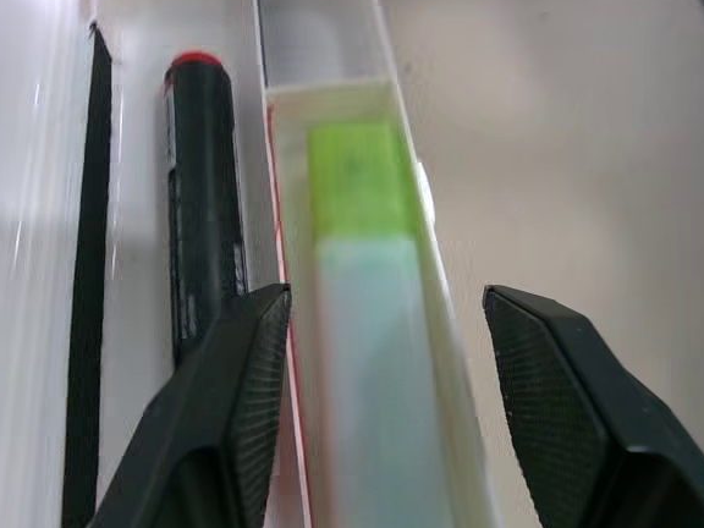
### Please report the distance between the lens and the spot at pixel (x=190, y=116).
5.1 inches

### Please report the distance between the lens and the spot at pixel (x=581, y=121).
6.1 inches

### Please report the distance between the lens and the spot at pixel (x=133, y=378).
4.3 inches

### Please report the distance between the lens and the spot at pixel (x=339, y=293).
4.4 inches

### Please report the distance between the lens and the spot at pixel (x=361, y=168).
4.8 inches

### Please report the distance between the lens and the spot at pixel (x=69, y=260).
4.1 inches

